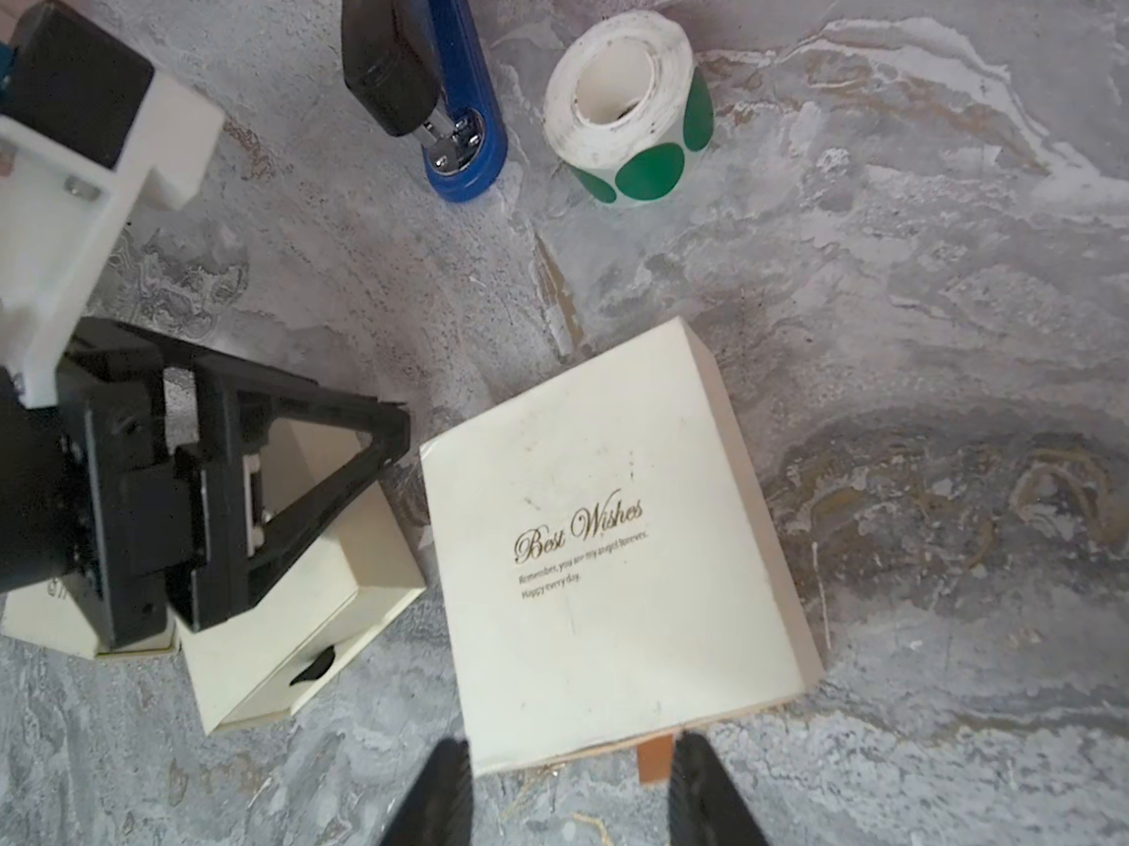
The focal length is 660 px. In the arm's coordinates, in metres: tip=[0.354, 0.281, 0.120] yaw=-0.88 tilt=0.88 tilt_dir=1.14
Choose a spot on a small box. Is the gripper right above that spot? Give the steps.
Small box: at (629, 627)
Spot straight below the gripper: (720, 720)
Error right in the image ≈ -0.023 m
Error up in the image ≈ 0.019 m
Image right, in the arm's axes = (cos(yaw), sin(yaw)) = (cos(-0.88), sin(-0.88)) = (0.637, -0.771)
Image up, in the arm's axes = (-sin(yaw), cos(yaw)) = (0.771, 0.637)
Move = error right × image right + error up × image up = -0.023 × (0.637, -0.771) + 0.019 × (0.771, 0.637) = (0.000, 0.030) m
New position = tip + move = (0.354, 0.281) + (0.000, 0.030) = (0.354, 0.311) m
Distance to move = √(0.000² + 0.030²) = 0.030 m
Lined up (within 0.02 m)? 0.030 ≥ 0.02, so no
